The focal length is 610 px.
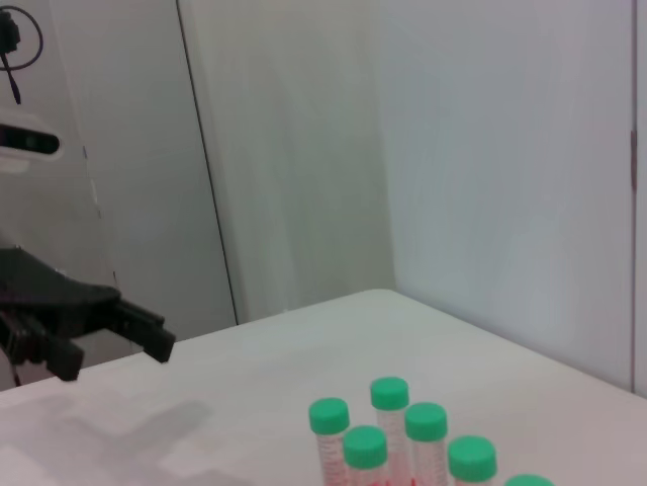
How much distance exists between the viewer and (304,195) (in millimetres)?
1392

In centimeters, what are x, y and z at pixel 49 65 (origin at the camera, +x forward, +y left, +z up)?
(169.1, 76.9, 49.1)

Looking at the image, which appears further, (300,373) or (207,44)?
(207,44)

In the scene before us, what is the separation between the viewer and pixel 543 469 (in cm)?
47.1

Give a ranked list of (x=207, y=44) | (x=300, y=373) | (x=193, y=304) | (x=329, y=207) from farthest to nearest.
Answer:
(x=193, y=304), (x=207, y=44), (x=329, y=207), (x=300, y=373)

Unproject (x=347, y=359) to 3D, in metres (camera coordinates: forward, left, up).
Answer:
(0.696, -0.019, -0.131)

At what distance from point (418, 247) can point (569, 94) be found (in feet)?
1.051

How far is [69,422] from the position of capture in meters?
0.622

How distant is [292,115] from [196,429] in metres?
0.900

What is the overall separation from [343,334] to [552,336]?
25.0 centimetres

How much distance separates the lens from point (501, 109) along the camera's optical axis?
625 millimetres

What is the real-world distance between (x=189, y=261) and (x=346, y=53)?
1.049 metres

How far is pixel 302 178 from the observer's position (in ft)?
4.535

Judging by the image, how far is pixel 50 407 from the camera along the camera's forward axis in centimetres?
65.8

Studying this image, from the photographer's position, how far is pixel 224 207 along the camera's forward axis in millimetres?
1891

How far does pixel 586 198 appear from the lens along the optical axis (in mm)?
557

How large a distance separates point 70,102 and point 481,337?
1.451m

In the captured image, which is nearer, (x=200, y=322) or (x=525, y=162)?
(x=525, y=162)

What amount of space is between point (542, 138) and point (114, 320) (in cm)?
41.5

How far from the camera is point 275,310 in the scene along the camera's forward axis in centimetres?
173.4

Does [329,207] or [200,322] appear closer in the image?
[329,207]

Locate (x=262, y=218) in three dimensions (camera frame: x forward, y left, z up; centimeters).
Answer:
(165.0, 18.4, 7.2)

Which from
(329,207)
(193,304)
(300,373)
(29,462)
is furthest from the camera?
(193,304)
